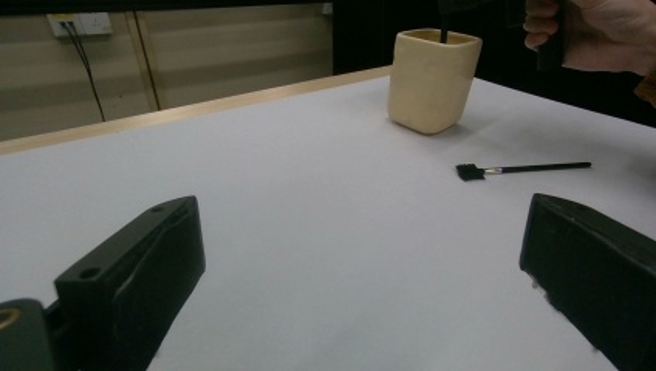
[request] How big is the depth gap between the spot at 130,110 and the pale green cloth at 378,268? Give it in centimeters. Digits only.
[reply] No pale green cloth in this image.
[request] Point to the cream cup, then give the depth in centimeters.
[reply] 432,79, 38.3 centimeters
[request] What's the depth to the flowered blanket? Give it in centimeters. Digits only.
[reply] Can't see any flowered blanket.
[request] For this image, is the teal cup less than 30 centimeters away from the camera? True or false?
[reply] Teal cup not found.
